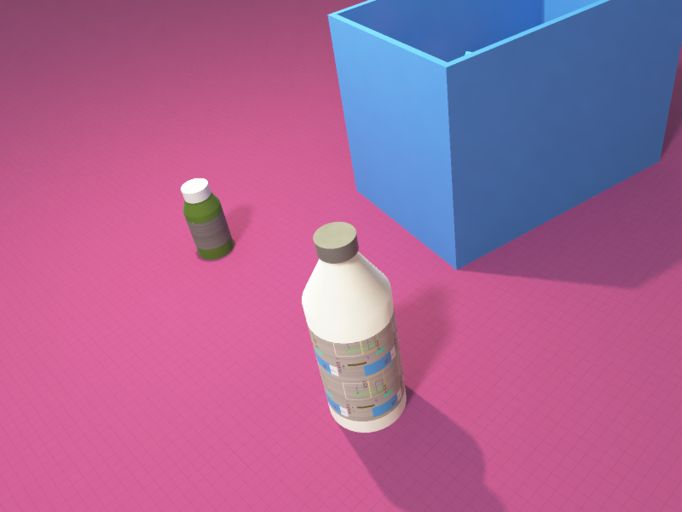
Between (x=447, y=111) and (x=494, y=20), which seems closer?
(x=447, y=111)

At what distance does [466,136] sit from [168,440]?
0.373 m

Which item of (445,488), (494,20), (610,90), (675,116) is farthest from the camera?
(675,116)

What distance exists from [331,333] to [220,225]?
307 mm

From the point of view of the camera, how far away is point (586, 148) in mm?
672

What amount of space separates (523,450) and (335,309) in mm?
187

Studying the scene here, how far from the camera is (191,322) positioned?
66.2 centimetres

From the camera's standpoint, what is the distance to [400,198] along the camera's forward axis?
0.705 m

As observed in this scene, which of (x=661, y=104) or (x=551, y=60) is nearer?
(x=551, y=60)

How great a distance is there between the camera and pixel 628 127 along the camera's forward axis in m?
0.691

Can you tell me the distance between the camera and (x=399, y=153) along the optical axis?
661 millimetres

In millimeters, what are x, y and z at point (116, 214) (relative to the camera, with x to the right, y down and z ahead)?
(-297, -55, 848)

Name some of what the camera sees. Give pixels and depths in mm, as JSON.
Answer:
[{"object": "bottle", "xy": [206, 220], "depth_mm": 705}]

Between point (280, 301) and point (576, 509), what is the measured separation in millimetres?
340

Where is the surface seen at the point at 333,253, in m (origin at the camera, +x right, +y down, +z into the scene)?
(-0.005, -0.002, 0.430)

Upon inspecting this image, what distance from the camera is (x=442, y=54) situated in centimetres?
76.0

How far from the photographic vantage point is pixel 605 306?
59.2 cm

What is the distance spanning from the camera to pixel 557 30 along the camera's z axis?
22.32 inches
